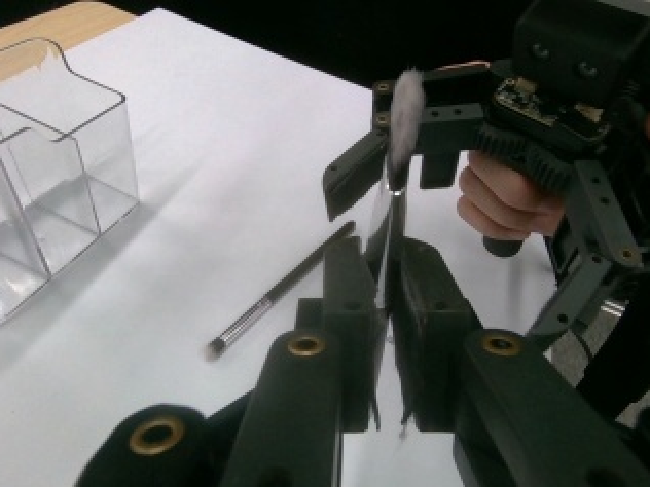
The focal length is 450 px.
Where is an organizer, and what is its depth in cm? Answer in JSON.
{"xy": [19, 183], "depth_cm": 21.5}
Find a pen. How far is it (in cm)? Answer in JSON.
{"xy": [237, 329], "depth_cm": 26.9}
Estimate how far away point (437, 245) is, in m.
0.359
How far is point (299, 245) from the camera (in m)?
0.328
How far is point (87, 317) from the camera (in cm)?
25.7
